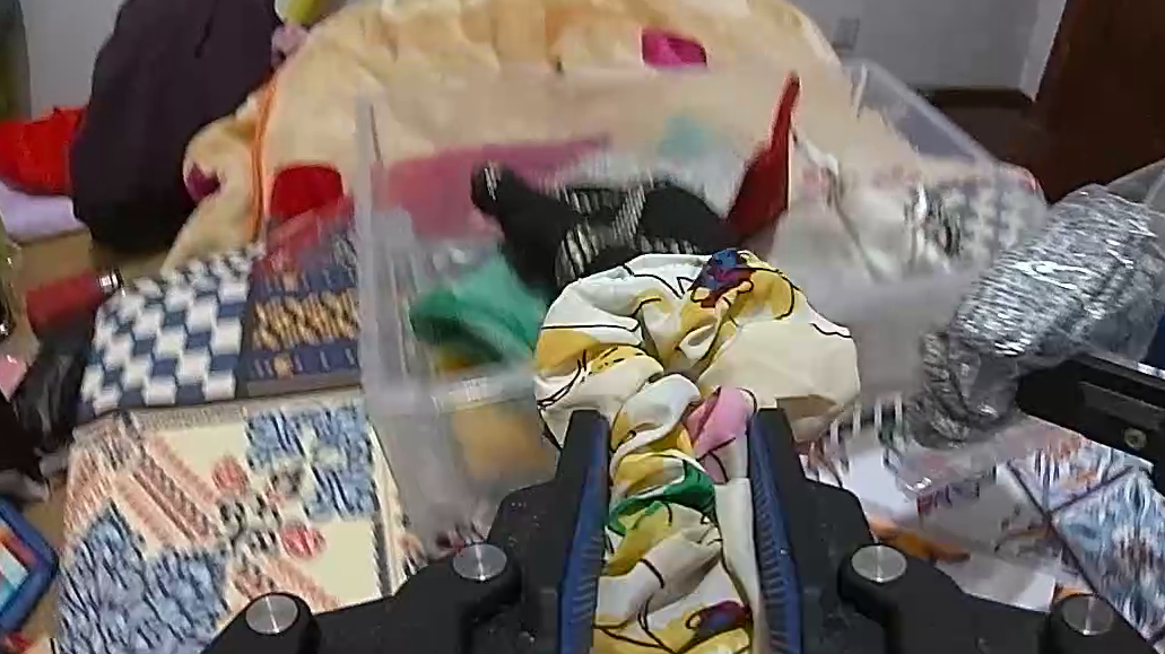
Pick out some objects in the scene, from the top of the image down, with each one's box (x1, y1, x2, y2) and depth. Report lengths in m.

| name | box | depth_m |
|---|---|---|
| clear plastic bin | [356, 61, 989, 550] | 0.173 |
| black patterned cloth | [471, 165, 734, 296] | 0.212 |
| green cloth | [409, 253, 548, 366] | 0.201 |

